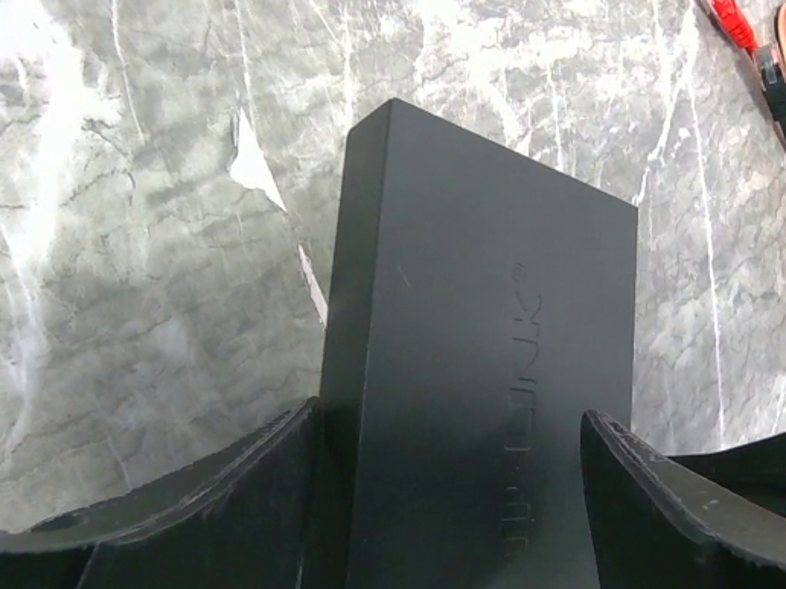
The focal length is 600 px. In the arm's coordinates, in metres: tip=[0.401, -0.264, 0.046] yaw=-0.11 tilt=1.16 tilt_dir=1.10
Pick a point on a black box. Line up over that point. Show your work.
Black box: at (482, 327)
Spot straight below the gripper: (454, 421)
Offset right in the image ~ 0.006 m
Offset up in the image ~ 0.024 m
Image right, in the arm's axes = (cos(yaw), sin(yaw)) = (cos(-0.11), sin(-0.11)) = (0.994, -0.110)
Image up, in the arm's axes = (-sin(yaw), cos(yaw)) = (0.110, 0.994)
Move = offset right * image right + offset up * image up = 0.006 * (0.994, -0.110) + 0.024 * (0.110, 0.994) = (0.009, 0.023) m
Target = tip + move = (0.401, -0.264) + (0.009, 0.023) = (0.410, -0.241) m
Distance to move = sqrt(0.009**2 + 0.023**2) = 0.025 m
Lined up before moving (within 0.02 m)? 0.025 >= 0.02, so no
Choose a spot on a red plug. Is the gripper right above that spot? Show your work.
Red plug: at (728, 11)
Spot straight below the gripper: (454, 421)
Offset right in the image ~ 0.174 m
Offset up in the image ~ 0.209 m
Image right, in the arm's axes = (cos(yaw), sin(yaw)) = (cos(-0.11), sin(-0.11)) = (0.994, -0.110)
Image up, in the arm's axes = (-sin(yaw), cos(yaw)) = (0.110, 0.994)
Move = offset right * image right + offset up * image up = 0.174 * (0.994, -0.110) + 0.209 * (0.110, 0.994) = (0.196, 0.189) m
Target = tip + move = (0.401, -0.264) + (0.196, 0.189) = (0.597, -0.075) m
Distance to move = sqrt(0.196**2 + 0.189**2) = 0.272 m
Lined up (within 0.02 m)? 0.272 >= 0.02, so no
